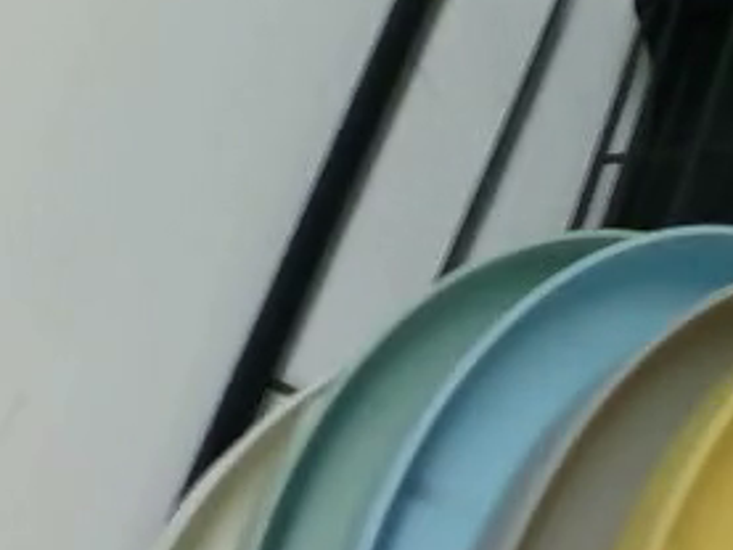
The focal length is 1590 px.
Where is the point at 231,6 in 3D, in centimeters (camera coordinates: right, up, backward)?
(-3.7, 7.4, -44.3)

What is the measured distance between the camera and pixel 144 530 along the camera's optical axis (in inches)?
16.32

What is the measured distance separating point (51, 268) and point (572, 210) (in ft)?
0.62

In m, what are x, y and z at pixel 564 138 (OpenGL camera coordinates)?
(0.065, 0.045, -0.521)

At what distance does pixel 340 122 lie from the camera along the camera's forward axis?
0.46m

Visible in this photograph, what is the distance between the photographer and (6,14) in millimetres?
399

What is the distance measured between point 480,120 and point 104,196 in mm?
139

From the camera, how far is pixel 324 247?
457 millimetres

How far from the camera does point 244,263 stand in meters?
0.44

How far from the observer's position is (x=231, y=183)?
1.434 feet

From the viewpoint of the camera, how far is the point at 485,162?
1.654 feet

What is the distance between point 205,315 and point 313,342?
0.140 feet

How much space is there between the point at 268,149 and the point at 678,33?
168 mm

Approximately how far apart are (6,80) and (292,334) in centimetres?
10.8

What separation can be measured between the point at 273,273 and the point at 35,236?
0.233 feet

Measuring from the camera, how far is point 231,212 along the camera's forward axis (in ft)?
1.43

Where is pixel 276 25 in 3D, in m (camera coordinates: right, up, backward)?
(-0.025, 0.071, -0.452)

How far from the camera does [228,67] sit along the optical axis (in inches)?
17.36
